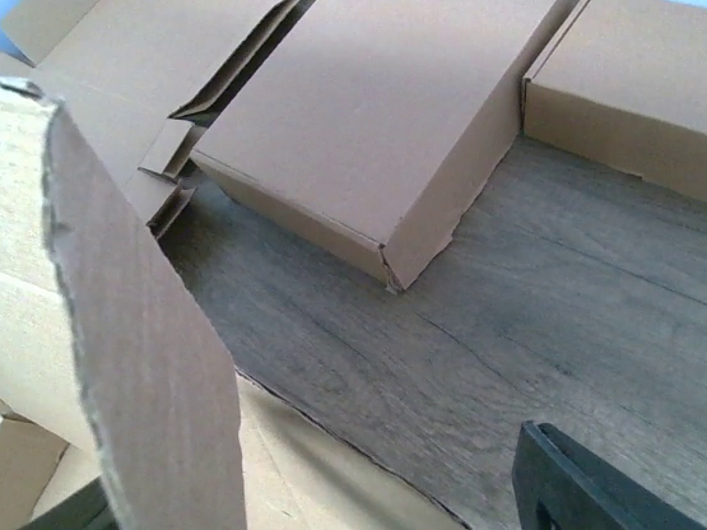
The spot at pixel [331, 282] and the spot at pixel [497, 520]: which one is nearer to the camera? The spot at pixel [497, 520].
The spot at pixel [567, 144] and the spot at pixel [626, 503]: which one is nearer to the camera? The spot at pixel [626, 503].
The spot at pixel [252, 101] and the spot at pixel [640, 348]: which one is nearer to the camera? The spot at pixel [640, 348].
